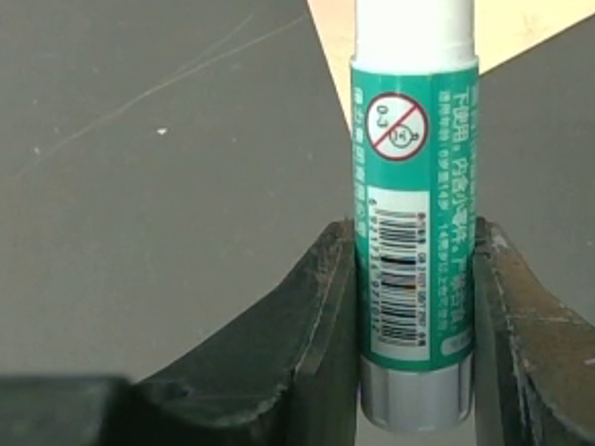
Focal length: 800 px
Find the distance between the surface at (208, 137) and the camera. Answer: 412 mm
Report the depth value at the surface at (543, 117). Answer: 301 mm
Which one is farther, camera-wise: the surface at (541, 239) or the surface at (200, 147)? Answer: the surface at (200, 147)
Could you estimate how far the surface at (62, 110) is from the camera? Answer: 489 mm
